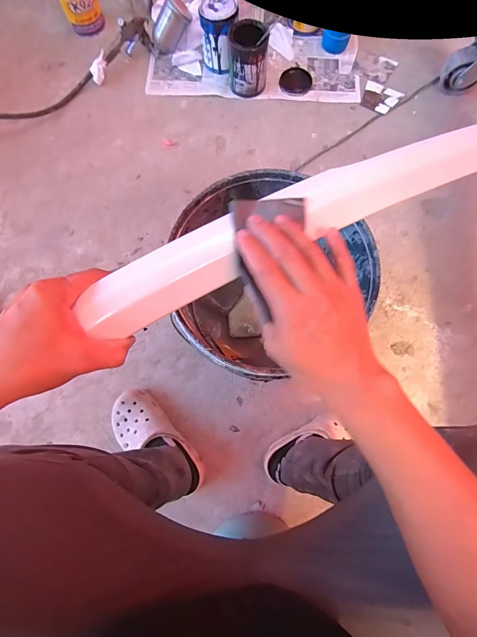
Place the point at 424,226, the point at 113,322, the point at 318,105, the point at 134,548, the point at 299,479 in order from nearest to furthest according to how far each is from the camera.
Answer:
the point at 113,322 → the point at 134,548 → the point at 299,479 → the point at 424,226 → the point at 318,105

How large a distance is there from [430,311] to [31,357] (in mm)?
805

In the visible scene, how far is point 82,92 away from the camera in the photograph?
899mm

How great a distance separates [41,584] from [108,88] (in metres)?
1.129

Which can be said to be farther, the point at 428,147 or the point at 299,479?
the point at 299,479

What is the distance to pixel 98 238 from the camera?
81.0cm

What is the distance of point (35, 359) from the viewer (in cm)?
22.3

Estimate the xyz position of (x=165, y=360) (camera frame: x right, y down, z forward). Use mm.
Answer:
(-171, 98, 727)

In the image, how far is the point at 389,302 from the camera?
753 mm

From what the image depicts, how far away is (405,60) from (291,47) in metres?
0.337

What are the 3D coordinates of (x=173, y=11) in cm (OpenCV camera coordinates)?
(-17.6, -83.0, 83.7)

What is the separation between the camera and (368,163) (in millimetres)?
309

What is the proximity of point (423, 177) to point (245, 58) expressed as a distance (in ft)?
2.335

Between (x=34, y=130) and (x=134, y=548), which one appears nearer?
(x=134, y=548)

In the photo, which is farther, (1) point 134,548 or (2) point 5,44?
(2) point 5,44

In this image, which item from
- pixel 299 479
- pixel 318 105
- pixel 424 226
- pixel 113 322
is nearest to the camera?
pixel 113 322

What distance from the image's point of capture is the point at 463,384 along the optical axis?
0.702 meters

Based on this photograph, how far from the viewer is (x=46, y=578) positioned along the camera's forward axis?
0.267 metres

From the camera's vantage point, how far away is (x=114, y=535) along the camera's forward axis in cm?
30.6

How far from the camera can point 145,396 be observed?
676 millimetres

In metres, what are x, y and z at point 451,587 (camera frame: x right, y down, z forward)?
(0.144, 0.183, 0.210)

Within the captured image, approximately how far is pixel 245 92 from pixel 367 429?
3.191 feet

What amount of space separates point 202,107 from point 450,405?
1.016 m
